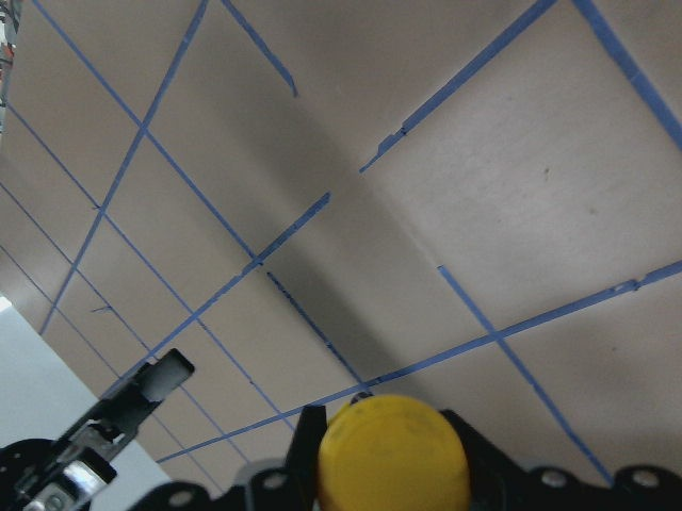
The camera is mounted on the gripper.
Measure the surface at (549, 464) to the surface at (77, 295), straight line. In mm, please. Roughly is fine. Leave out the unit.
953
Tell me the distance from the camera to the surface at (549, 464). In mm, please. Roughly is fine. Leave out the unit.
603
Is the surface at (273, 342) or is the surface at (374, 439) the farther one from the camera?
surface at (273, 342)
Is the surface at (601, 15) further back in the scene than the surface at (77, 295)?
No.
Depth reading at the surface at (350, 352) in mm? Roughly is fine. Leave out the unit.
691
depth from camera for the surface at (189, 291)
In mm, please. Roughly is fine. Leave out the unit.
822
